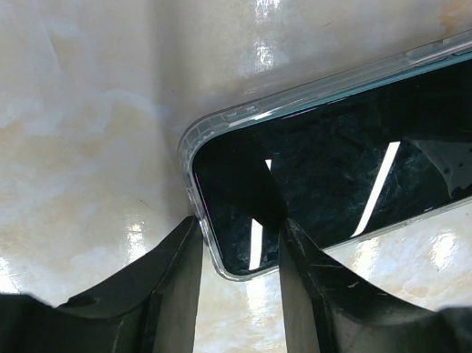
### distance from camera to the phone case at (x=340, y=85)?
(A) 55.1 cm (B) 26.8 cm (C) 13.0 cm
(C) 13.0 cm

### Which way is the phone case at (x=340, y=85) from the fingertips, left or right, and how far?
(A) 3.4 cm to the left (B) 3.4 cm to the right
(B) 3.4 cm to the right

